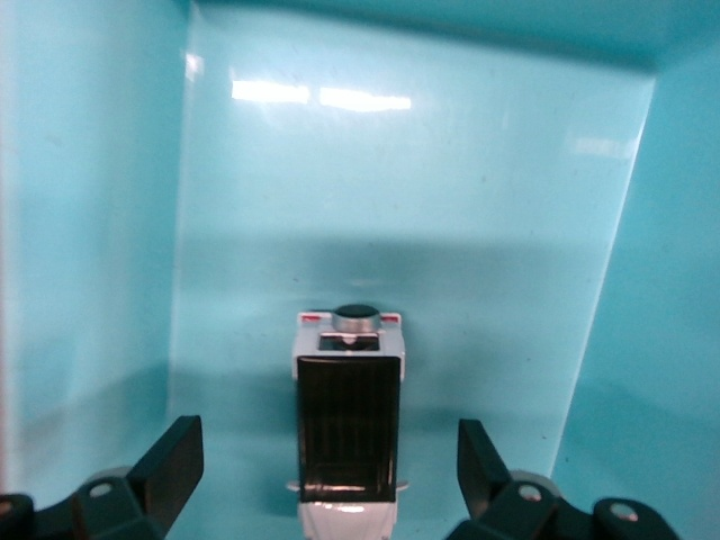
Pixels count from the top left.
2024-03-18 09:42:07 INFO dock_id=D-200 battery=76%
Input: does the camera sit more than 5 inches from pixel (x=365, y=127)
Output: yes
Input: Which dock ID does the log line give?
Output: D-200
Input: Not the pixel distance, the real one: how far is the white jeep toy at (x=347, y=423) from pixel (x=365, y=127)?
Output: I get 5.3 inches.
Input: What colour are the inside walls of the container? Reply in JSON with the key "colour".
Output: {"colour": "light blue"}
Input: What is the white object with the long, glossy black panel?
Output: It is a toy car.
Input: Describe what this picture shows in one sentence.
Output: A white toy car with a dark top sits in a shiny light blue bin, with two black gripper fingers reaching in from the bottom of the view.
Input: Please tell me the depth of the white jeep toy at (x=347, y=423) as seen from the camera.
Output: It's 7.0 inches away.
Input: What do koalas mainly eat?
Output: Koalas mainly eat eucalyptus leaves.
